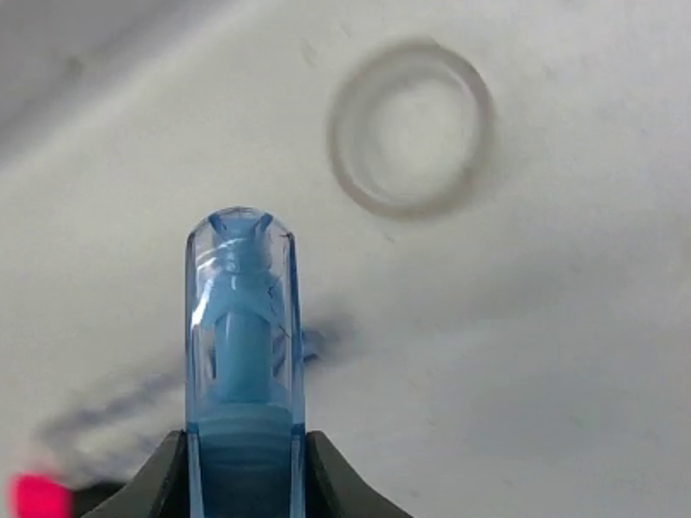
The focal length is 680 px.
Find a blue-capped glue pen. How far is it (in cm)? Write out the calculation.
Location: (246, 397)
Endpoints: (187, 399), (302, 397)
Apparent span = √((302 − 187)² + (399 − 397)²) = 115 px
Physical span ≈ 2.3 cm
Depth = focal length × physical span ÷ apparent span = 680 × 2.3 ÷ 115 = 13.6 cm
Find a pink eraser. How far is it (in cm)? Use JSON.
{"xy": [40, 499], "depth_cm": 30.1}
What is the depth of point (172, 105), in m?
0.25
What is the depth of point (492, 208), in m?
0.21
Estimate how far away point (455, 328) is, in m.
0.23
